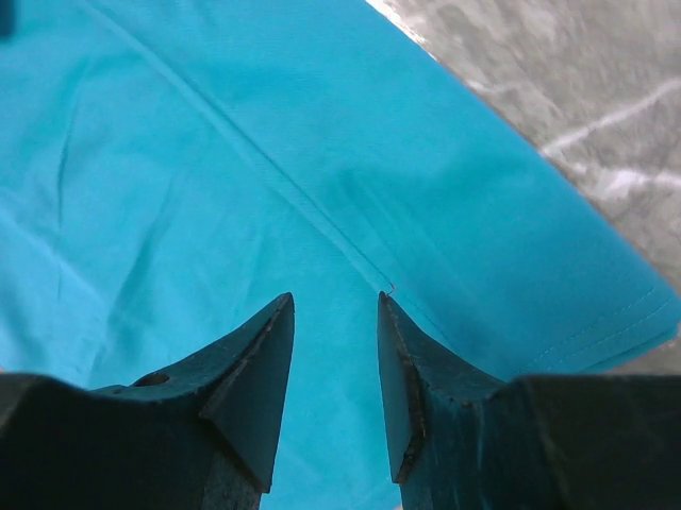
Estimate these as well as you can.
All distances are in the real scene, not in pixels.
What is the distance between the spot at (221, 434) and the spot at (288, 357), measured point to point?
2.7 inches
Distance of the spot at (81, 45) relative to the spot at (400, 300)?
8.8 inches
How far does the camera sit from the spot at (434, 48)?
7.3 inches
Order the spot at (400, 300) and the spot at (231, 454) by distance to the camera: which is closest?
the spot at (231, 454)
Which lies at the greater depth: the spot at (288, 357) or the spot at (221, 434)?
the spot at (288, 357)
